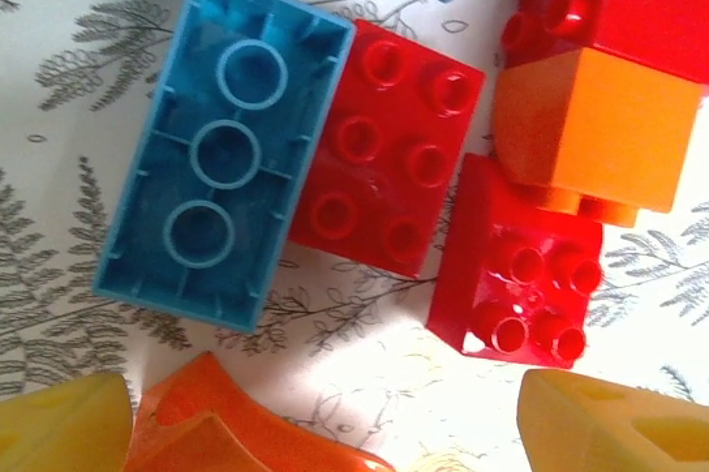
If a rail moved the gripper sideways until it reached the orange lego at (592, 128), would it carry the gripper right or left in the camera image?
Right.
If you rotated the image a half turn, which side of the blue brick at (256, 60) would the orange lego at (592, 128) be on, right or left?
Left.
